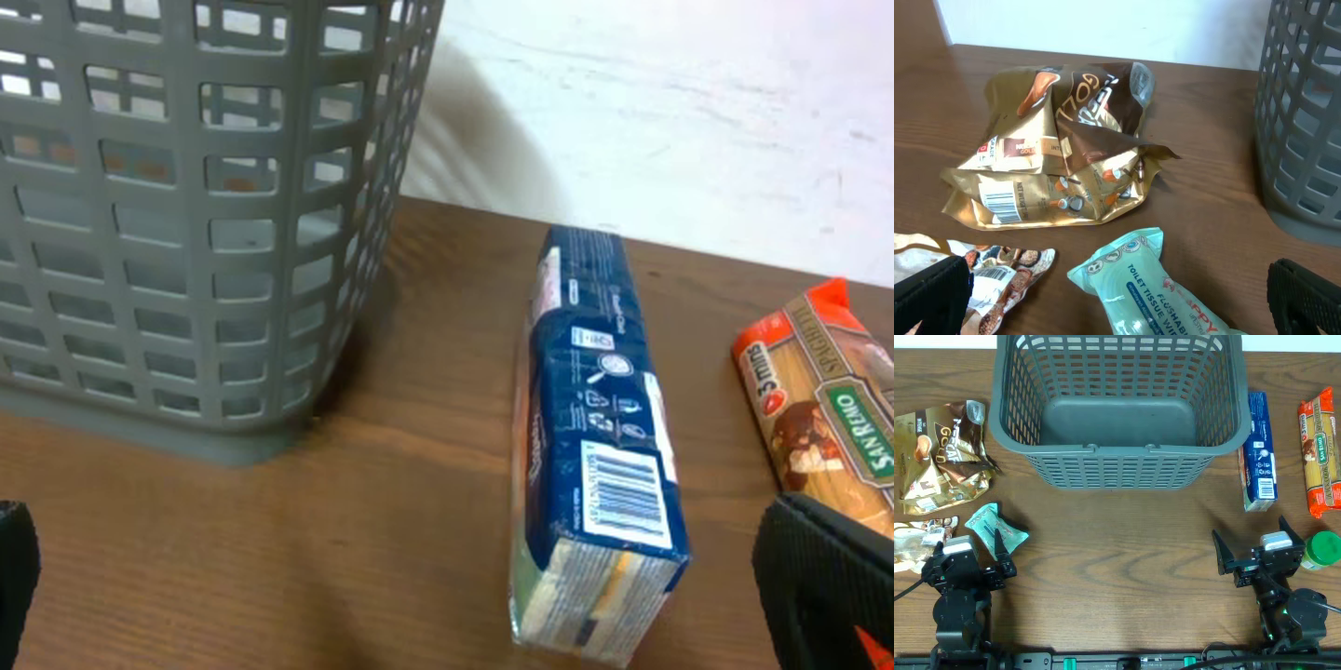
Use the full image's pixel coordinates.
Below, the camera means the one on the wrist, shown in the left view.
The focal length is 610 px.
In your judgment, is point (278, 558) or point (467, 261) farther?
point (467, 261)

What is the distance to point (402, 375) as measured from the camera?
0.385 m

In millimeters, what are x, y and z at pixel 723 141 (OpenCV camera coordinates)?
(249, -175, 567)

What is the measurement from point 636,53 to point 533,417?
0.393 m

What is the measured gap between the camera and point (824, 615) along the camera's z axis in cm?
8.7

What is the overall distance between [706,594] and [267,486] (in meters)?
0.215

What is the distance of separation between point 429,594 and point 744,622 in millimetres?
144

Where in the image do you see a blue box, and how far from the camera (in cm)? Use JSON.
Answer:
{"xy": [598, 464], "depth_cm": 24.4}

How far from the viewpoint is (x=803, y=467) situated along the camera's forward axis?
1.103 ft

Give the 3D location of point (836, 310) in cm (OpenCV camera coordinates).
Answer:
(25.6, -1.7, 41.9)

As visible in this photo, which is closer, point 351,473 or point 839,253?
point 351,473

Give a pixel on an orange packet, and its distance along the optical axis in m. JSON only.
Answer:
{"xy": [858, 428], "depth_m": 0.336}

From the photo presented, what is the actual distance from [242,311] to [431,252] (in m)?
0.313

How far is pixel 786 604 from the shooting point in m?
0.091

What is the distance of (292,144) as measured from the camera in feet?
0.613

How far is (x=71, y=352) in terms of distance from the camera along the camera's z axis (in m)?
0.245

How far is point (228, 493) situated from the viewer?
0.286 meters

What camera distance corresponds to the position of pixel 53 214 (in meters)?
0.206

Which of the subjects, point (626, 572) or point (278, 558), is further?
point (278, 558)
